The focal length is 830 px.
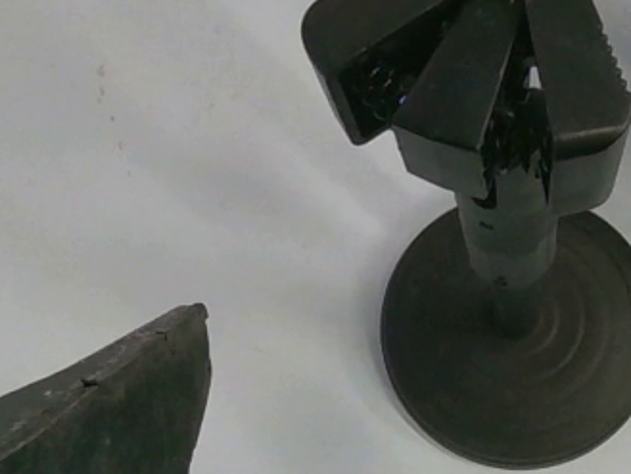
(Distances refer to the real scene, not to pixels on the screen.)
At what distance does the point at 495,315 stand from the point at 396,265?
5.1cm

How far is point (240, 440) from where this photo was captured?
1.119 feet

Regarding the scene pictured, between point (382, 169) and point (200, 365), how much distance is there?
22.3cm

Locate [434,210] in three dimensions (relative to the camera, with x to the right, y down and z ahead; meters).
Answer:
(0.051, -0.011, 0.349)

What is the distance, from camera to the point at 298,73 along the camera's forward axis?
0.39m

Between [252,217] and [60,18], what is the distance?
151 millimetres

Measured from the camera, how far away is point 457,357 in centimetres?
31.4

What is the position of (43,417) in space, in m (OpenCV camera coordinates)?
(-0.030, 0.020, 0.100)

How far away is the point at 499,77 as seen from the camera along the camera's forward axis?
0.12 m

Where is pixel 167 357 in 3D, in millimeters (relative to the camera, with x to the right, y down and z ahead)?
(-22, 19, 133)

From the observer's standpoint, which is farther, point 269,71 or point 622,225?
point 269,71

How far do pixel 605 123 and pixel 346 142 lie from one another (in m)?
0.26

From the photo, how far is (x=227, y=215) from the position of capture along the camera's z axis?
0.37 m

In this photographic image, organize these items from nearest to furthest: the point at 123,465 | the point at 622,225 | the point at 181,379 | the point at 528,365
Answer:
1. the point at 123,465
2. the point at 181,379
3. the point at 528,365
4. the point at 622,225

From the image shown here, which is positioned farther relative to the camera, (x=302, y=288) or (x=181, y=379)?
(x=302, y=288)

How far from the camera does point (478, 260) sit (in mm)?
213

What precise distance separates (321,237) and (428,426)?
95 millimetres

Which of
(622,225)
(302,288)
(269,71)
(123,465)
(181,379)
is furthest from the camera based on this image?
(269,71)

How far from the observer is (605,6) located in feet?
1.18

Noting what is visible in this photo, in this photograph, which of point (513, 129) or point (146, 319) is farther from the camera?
point (146, 319)

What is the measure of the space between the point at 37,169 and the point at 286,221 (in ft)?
0.40

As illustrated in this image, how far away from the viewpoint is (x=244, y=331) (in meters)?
0.35

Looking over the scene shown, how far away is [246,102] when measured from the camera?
0.39m
